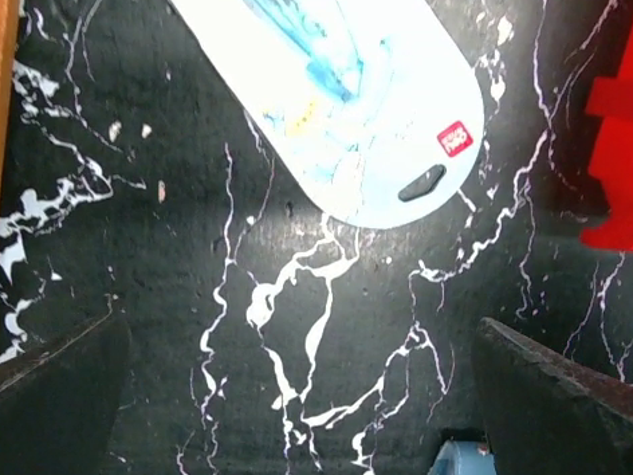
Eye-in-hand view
Query: does the spot at (293, 438) exceed 20 centimetres in distance from the camera
Result: Yes
Query: depth from camera for the spot at (79, 430)
I need it in cm. A rough figure will do.
Result: 12 centimetres
Query: In this photo, does the spot at (507, 161) lie less than 20 centimetres from the point the shot was taken from?
Result: No
Query: How far into the scene is the spot at (191, 277), counting from the camera (cm)? A rough figure will do.
Result: 24 centimetres
Query: From the spot at (79, 430), how far is the spot at (303, 314) (cm)? A rough figure will do.
Result: 14 centimetres
Query: How far away from the viewer does the spot at (502, 310) sit (cm)? A rough figure will do.
Result: 27 centimetres
Query: What's the straight distance from the spot at (149, 298) over to the spot at (507, 161) (cm)? A rough figure will do.
Result: 16 centimetres
